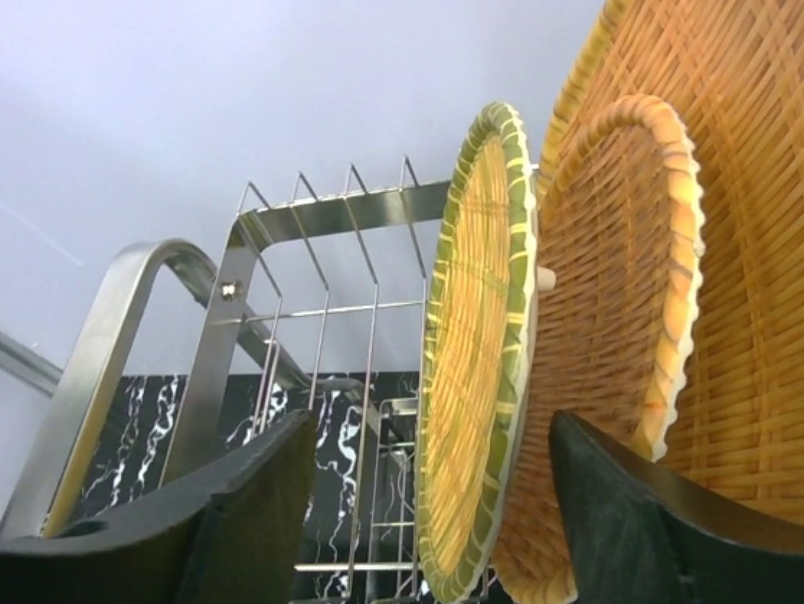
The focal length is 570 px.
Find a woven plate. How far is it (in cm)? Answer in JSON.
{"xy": [479, 346], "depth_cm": 23.4}
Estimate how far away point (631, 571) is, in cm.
8.6
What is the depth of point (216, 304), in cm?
29.7
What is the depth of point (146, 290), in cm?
24.6
